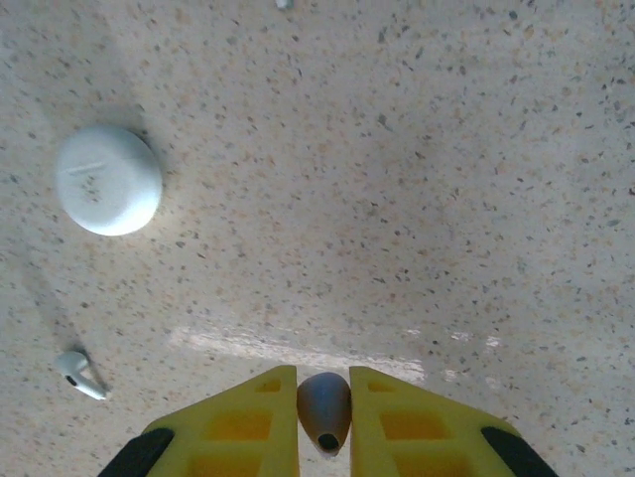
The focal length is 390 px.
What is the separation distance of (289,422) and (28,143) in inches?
8.16

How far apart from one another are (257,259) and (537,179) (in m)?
0.123

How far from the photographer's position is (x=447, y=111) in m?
0.153

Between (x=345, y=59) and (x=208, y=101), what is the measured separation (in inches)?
2.46

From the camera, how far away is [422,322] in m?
0.174

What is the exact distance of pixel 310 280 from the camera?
0.180 metres

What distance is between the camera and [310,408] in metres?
0.084

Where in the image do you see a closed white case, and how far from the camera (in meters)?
(107, 179), 0.166 meters

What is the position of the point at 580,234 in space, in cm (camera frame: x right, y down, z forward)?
(10.4, -0.3, 15.3)

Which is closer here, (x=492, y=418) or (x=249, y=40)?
(x=492, y=418)

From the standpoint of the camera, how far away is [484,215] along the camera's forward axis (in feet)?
0.520

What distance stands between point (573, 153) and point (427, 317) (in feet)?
0.287

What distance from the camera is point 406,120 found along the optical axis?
156 mm

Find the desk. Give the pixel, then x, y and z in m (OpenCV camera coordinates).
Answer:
(446,200), at (0.053, -0.017, 0.160)

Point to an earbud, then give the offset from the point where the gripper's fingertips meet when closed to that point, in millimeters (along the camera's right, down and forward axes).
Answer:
(324,407), offset (0, 1, -10)

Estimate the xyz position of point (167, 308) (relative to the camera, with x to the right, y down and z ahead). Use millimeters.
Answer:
(-78, 34, 199)

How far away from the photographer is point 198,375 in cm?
20.4

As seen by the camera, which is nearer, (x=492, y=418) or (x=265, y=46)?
(x=492, y=418)

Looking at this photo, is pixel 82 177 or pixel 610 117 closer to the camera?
pixel 610 117

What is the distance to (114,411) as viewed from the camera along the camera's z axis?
0.221 m

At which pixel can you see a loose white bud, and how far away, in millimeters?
(72,363), 209 millimeters
